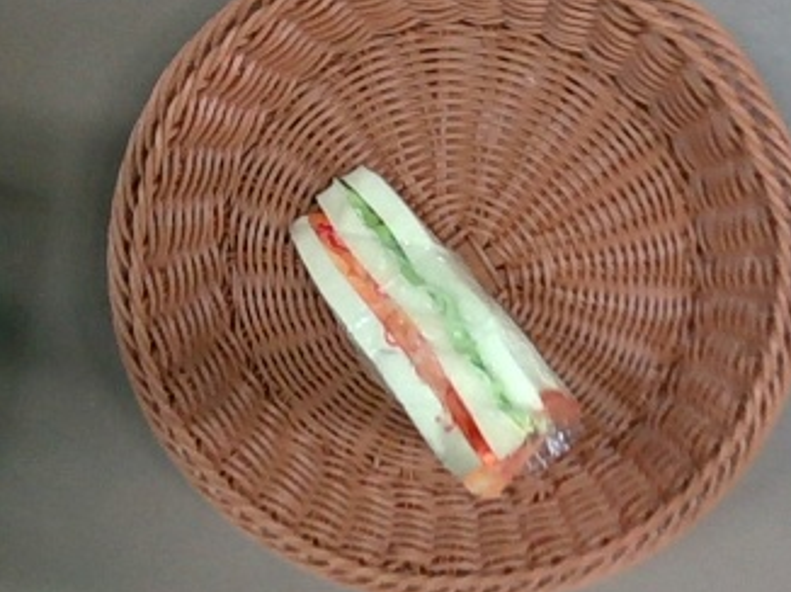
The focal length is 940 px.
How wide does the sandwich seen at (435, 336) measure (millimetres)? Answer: about 51 mm
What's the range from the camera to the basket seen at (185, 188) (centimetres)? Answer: about 39.8 cm
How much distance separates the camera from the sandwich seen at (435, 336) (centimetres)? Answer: about 35.4 cm
